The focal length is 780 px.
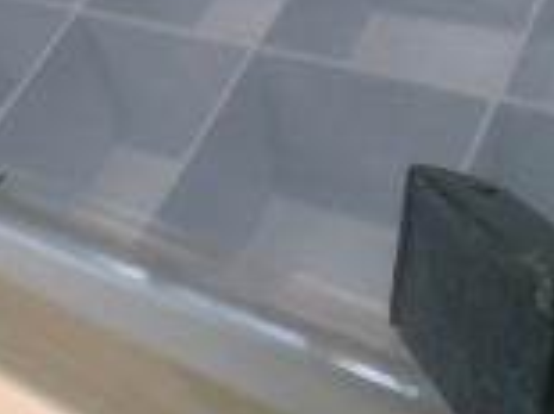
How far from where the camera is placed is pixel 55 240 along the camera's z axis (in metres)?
0.163

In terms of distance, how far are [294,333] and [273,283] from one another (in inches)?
0.42

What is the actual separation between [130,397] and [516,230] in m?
0.164

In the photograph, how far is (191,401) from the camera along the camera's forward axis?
226 millimetres

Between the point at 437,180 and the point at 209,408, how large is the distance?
5.58 inches

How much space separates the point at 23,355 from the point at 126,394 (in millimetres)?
39

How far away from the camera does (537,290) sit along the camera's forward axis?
0.269 ft

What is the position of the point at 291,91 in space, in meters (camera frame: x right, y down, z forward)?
(0.003, -0.031, 0.212)

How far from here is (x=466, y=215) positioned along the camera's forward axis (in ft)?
0.307

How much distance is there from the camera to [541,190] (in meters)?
0.189

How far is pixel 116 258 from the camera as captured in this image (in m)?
0.158

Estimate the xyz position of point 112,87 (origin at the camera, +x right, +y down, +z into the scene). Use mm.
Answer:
(-48, -35, 223)

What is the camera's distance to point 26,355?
24.1 cm

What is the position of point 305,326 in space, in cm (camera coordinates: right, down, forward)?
(0.4, 2.2, 14.6)

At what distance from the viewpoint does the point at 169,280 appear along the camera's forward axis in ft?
0.508

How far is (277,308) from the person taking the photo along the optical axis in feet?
0.488
